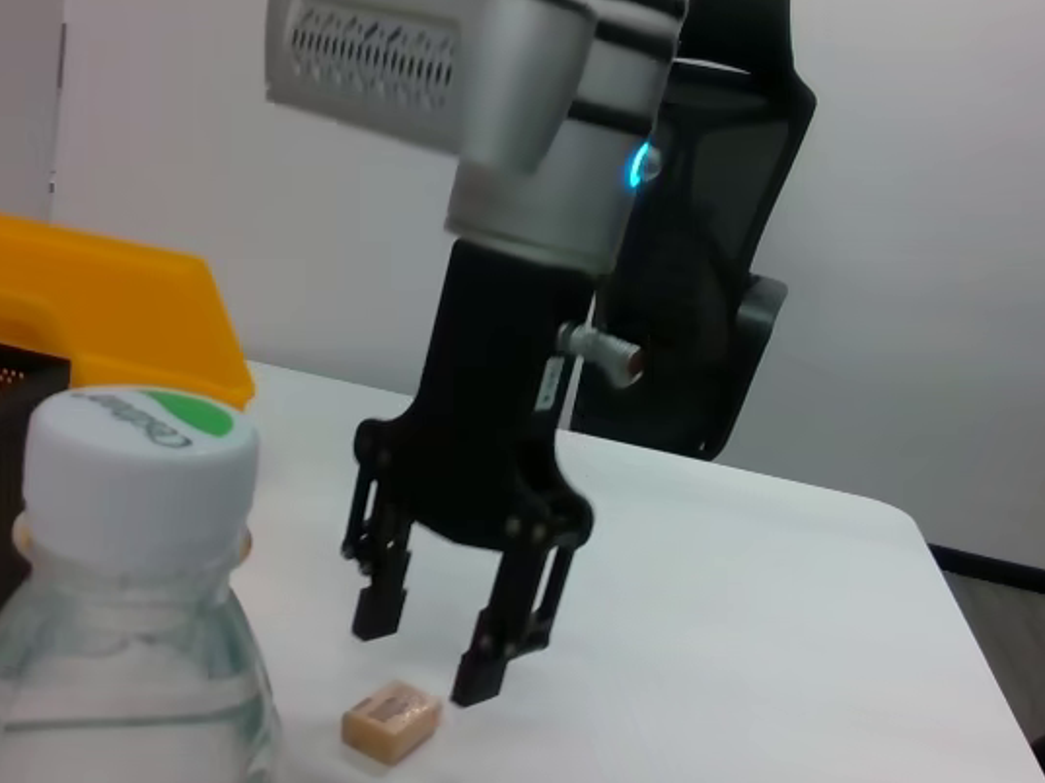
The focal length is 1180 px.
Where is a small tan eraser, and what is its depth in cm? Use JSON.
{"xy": [390, 723], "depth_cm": 40.9}
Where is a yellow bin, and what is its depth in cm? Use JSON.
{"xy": [135, 314], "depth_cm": 57.9}
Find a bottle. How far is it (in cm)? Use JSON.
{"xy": [108, 723], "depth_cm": 16.7}
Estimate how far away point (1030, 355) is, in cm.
234.3
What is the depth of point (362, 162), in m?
0.826
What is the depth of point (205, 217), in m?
0.845
